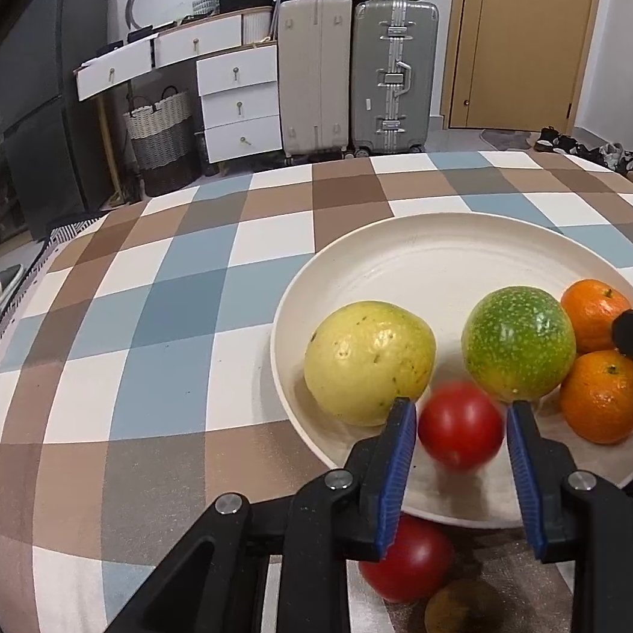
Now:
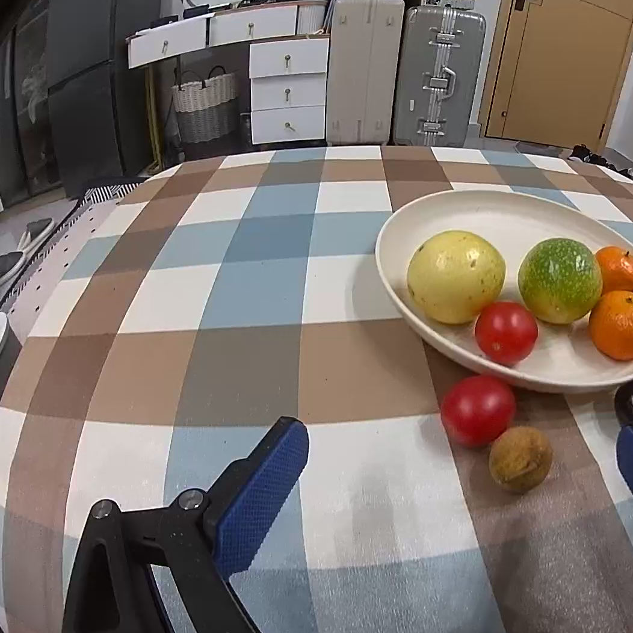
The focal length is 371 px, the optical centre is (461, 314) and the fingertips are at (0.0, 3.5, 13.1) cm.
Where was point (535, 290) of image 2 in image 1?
[482, 366]
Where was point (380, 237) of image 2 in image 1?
[281, 306]
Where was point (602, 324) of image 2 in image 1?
[576, 403]
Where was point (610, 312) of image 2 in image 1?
[586, 390]
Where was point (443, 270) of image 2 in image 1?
[340, 370]
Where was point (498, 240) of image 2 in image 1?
[431, 285]
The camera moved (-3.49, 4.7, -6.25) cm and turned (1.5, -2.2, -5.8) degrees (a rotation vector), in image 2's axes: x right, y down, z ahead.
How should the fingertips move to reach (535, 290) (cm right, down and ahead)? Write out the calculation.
Match in image 1: (482, 366)
Lens distortion: small
Corrected for the turn = (482, 366) rotated by (-1.5, 2.2, 5.8) degrees = (491, 379)
Parallax in y = 379 - 290 = 89 px
Pixels from centre = 379 - 314 = 65 px
Depth = (focal length · move down - pixels from centre · move ahead) / parallax = (371 · 4.7 - 65 · (-6.25)) / 89 = (1743.7 - (-406.25)) / 89 = 2149.95 / 89 = 24.2 cm
Right of the camera = (x - centre x) · depth / focal length = (535 - 461) · 24.2 / 371 = 4.8 cm
Down from the camera = (y - centre y) · depth / focal length = (290 - 314) · 24.2 / 371 = -1.6 cm
Offset = (right, down, depth) - fingertips = (4.8, -1.6, 24.2) - (0.0, 3.5, 13.1) = (4.8, -5.1, 11.1) cm
If I closed now, would that point be between the fingertips? no
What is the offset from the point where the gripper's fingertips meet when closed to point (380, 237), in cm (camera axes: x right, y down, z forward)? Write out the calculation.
Match in image 1: (281, 306)
Lens distortion: too large to triangulate
Depth ≈ 25.0 cm
Right of the camera ≈ -5.6 cm
Down from the camera ≈ -5.3 cm
Offset = (right, down, depth) - fingertips = (-5.6, -5.3, 25.0) - (0.0, 3.5, 13.1) = (-5.6, -8.8, 11.9) cm
If I closed now, would that point be between the fingertips? no
